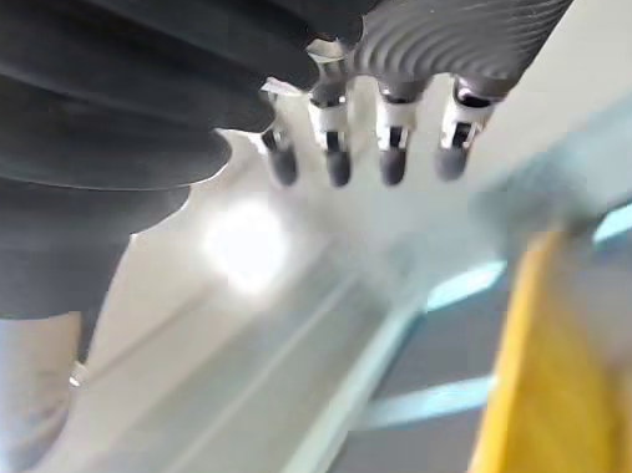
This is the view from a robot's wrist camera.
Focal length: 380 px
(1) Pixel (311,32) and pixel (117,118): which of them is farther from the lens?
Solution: pixel (117,118)
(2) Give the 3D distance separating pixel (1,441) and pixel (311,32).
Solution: around 24.6 centimeters
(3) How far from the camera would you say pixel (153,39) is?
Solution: around 6.7 centimeters
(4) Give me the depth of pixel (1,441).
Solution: around 19.8 centimeters
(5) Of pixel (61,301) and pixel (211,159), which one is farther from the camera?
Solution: pixel (61,301)
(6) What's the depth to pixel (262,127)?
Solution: around 10.7 centimeters
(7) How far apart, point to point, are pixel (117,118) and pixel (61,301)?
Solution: around 10.5 centimeters
